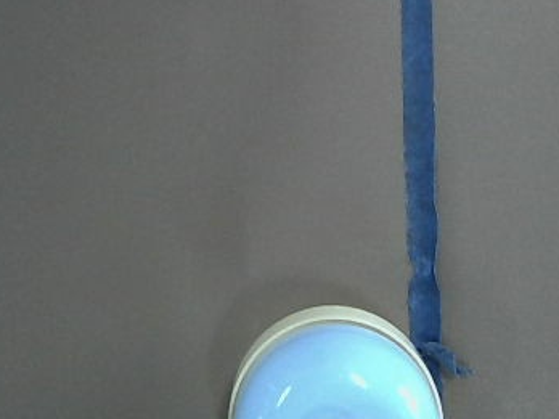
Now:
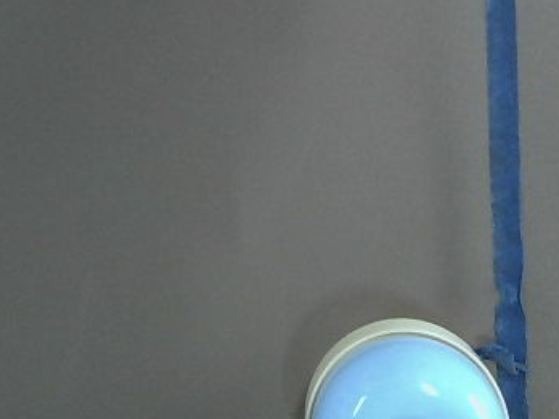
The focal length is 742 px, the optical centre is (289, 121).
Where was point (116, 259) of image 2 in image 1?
[9, 233]
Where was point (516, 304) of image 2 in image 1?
[430, 277]
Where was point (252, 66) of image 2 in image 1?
[155, 29]
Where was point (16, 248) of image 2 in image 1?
out of view
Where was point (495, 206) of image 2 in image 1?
[409, 175]
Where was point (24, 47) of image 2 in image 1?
out of view
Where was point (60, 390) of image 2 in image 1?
out of view
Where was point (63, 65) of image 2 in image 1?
out of view
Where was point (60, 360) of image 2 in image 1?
out of view
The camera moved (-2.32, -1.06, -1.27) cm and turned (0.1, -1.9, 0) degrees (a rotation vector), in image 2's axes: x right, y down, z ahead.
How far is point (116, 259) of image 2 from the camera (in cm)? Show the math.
Match in image 1: (9, 233)
Lens distortion: small
With the camera's turn undone = (9, 233) rotated by (-0.1, 1.9, 0) degrees = (37, 233)
Shift in x = 37 - 116 = -79 px
Pixels from centre = 37 - 289 = -252 px
Depth = (focal length * move right - pixels from centre * move ahead) / shift = (742 * (-2.32) - (-252) * (-1.27)) / (-79) = (-1721.44 - 320.04) / (-79) = -2041.48 / (-79) = 25.8 cm
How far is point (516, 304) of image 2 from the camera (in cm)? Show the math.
Match in image 1: (430, 277)
Lens distortion: small
With the camera's turn undone = (430, 277) rotated by (-0.1, 1.9, 0) degrees = (456, 279)
Shift in x = 456 - 516 = -60 px
Pixels from centre = 456 - 289 = 167 px
Depth = (focal length * move right - pixels from centre * move ahead) / shift = (742 * (-2.32) - 167 * (-1.27)) / (-60) = (-1721.44 - (-212.09)) / (-60) = -1509.35 / (-60) = 25.2 cm
